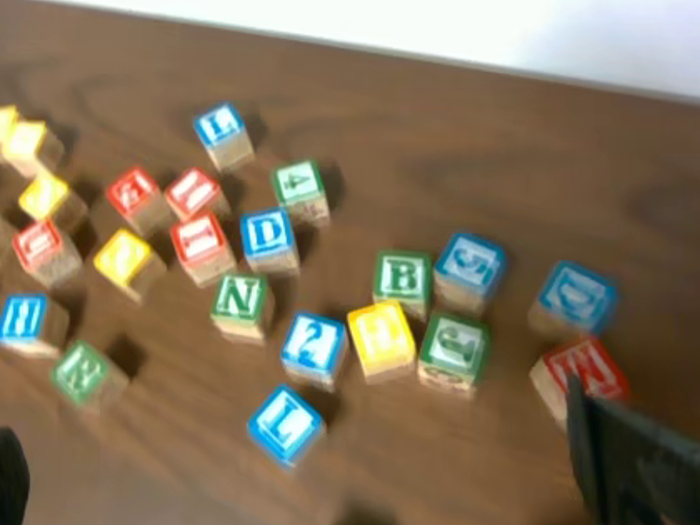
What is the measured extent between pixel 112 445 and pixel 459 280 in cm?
22.8

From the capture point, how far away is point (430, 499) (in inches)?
11.43

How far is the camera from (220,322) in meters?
0.321

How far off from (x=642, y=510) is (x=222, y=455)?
0.853 feet

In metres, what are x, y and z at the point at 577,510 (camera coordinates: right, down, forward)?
(0.112, 0.124, 0.285)

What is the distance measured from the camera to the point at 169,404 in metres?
0.322

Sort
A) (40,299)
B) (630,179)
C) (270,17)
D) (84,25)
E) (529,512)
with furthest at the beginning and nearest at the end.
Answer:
(84,25) → (270,17) → (630,179) → (40,299) → (529,512)

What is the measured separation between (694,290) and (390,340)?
177 millimetres

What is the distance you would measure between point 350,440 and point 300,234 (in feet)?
0.455

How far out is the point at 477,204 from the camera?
0.367m

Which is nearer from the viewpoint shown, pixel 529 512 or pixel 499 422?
pixel 529 512

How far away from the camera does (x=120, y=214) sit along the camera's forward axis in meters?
0.388

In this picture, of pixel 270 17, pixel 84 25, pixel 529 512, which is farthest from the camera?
pixel 84 25

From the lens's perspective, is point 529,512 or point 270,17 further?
point 270,17

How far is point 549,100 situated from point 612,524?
360mm

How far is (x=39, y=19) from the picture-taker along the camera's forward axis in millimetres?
503

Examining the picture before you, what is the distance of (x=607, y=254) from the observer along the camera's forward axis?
346 millimetres

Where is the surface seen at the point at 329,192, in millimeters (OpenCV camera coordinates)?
(-16, -49, 381)

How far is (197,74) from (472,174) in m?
0.243

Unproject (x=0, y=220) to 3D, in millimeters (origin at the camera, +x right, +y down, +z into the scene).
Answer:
(-255, -31, 366)

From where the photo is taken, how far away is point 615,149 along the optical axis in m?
0.378

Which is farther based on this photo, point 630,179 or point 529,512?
point 630,179

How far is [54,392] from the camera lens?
0.330 m
